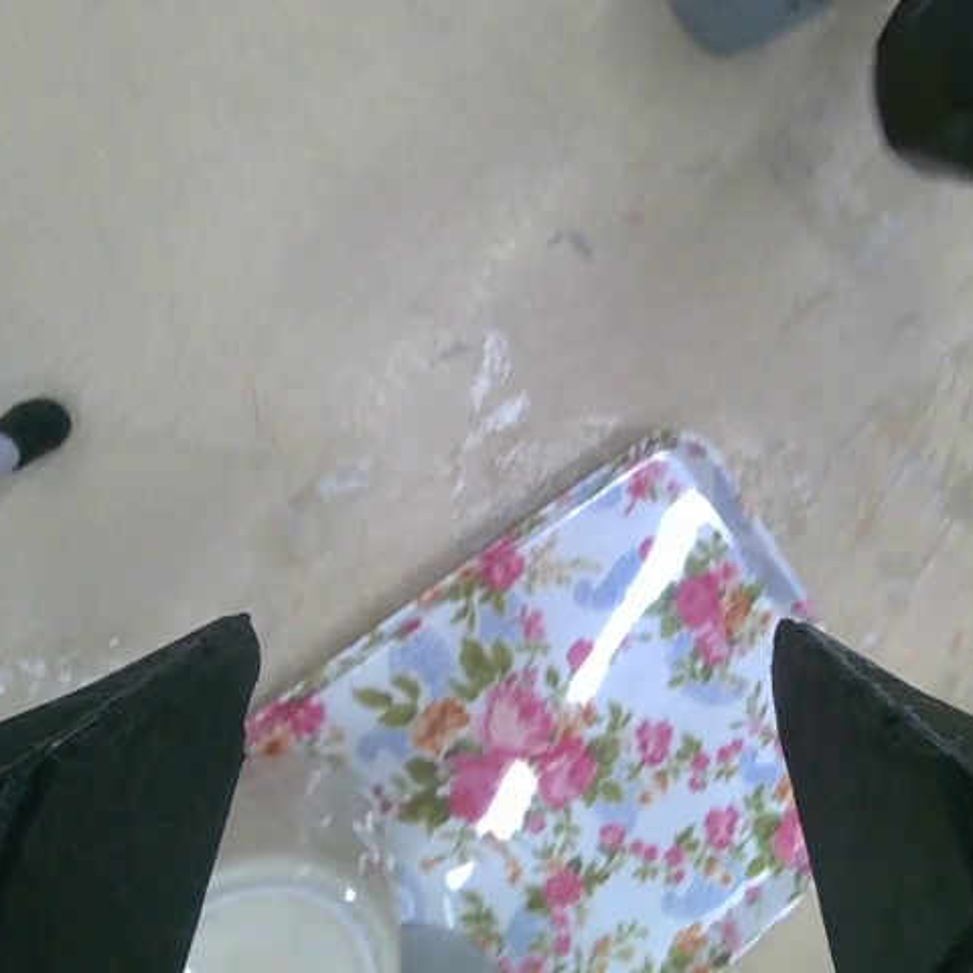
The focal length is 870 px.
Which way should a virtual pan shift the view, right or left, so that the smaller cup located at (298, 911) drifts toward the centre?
left
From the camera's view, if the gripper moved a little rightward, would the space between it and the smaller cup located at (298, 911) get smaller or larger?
larger
